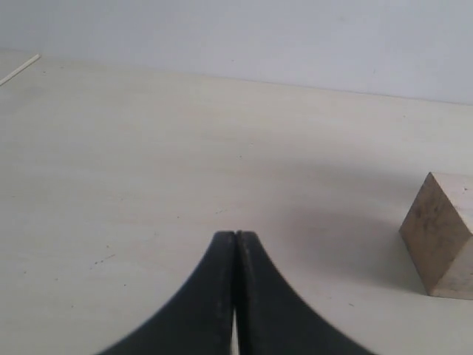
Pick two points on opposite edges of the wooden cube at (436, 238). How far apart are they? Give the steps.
Physical size: about 10.4 cm
Edges: (436, 172), (436, 296)
Size in the image = 296 - 172 = 124 px
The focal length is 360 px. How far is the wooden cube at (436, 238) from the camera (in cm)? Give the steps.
Depth = focal length * physical size / size in the image = 360 * 10.4 / 124 = 30.2 cm
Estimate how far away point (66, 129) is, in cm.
47.9
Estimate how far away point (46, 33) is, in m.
0.642
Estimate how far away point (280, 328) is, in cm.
6.7
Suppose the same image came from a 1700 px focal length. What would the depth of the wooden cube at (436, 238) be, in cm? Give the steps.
Depth = focal length * physical size / size in the image = 1700 * 10.4 / 124 = 142.6 cm
